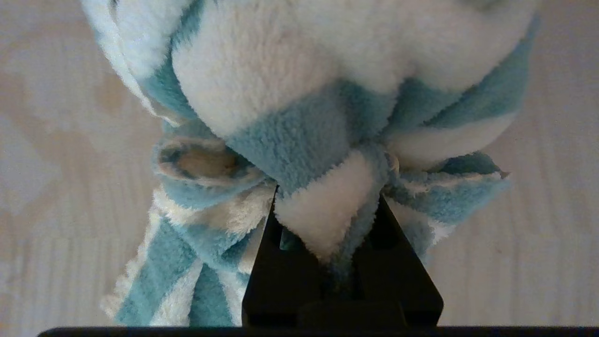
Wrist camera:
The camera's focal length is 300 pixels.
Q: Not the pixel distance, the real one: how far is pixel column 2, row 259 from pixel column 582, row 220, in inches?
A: ~14 inches
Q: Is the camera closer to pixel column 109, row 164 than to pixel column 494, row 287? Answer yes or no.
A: No
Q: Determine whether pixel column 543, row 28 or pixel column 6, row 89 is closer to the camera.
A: Going with pixel column 543, row 28.
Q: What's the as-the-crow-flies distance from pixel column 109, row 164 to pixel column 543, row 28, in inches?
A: Around 11 inches, point to point.
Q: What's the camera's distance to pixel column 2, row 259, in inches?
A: Looks like 8 inches.
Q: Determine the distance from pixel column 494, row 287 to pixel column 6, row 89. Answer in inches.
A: I'd say 13 inches.
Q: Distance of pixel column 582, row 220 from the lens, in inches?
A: 6 inches, roughly.
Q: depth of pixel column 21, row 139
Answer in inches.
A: Pixel column 21, row 139 sits about 8 inches away.
